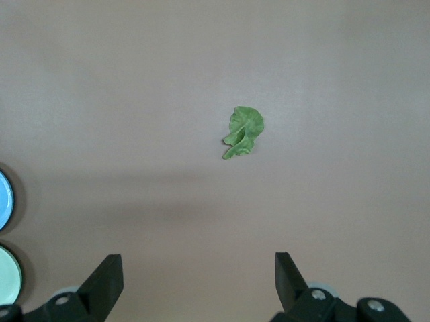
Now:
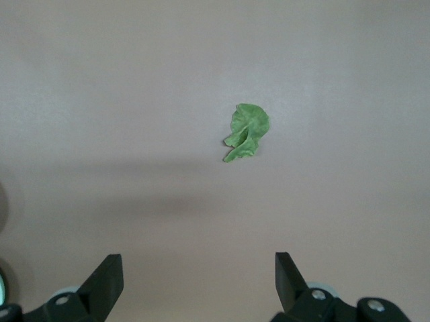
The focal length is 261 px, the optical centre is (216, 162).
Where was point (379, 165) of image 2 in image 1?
[364, 162]
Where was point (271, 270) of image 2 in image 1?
[266, 259]
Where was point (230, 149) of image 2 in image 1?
[228, 147]
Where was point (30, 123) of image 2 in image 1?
[48, 123]
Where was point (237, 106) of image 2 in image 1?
[235, 108]
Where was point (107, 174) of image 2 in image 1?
[116, 170]
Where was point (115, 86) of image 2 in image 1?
[125, 91]
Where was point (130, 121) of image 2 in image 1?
[138, 121]
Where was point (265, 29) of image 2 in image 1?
[259, 40]
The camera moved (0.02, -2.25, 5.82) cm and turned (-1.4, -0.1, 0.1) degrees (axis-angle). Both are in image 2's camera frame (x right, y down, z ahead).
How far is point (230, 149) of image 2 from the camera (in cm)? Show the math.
Same point in image 1: (228, 147)
Lens distortion: small
Corrected for the turn = (228, 147) rotated by (1.4, 0.1, -0.1) degrees = (228, 141)
Parallax in y = 141 - 149 = -8 px, too small to triangulate
Depth ≈ 56.9 cm
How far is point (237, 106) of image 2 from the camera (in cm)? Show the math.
Same point in image 1: (235, 108)
Lens distortion: small
Corrected for the turn = (235, 108) rotated by (1.4, 0.1, -0.1) degrees = (235, 101)
Parallax in y = 101 - 106 = -5 px, too small to triangulate
Depth ≈ 55.7 cm
